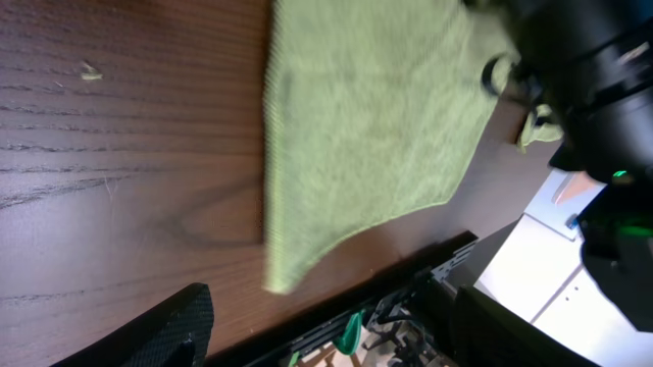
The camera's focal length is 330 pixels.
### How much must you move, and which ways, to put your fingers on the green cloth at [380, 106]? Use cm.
Right by 3.9 cm, then up by 1.5 cm, then forward by 17.8 cm

